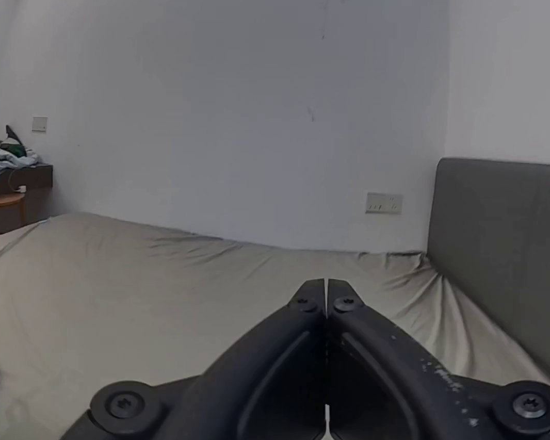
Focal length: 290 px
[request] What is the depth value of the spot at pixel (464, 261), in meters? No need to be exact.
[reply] The depth is 0.92 m.
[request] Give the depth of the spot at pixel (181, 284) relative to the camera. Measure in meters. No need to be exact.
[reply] Approximately 0.99 m.
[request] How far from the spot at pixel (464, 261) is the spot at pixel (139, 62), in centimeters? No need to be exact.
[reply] About 181 cm apart.
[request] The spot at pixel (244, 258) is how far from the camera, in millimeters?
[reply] 1271 mm, roughly.
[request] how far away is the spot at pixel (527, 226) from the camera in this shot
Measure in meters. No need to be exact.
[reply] Roughly 0.57 m from the viewpoint.
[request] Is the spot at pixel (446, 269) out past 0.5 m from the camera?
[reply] Yes
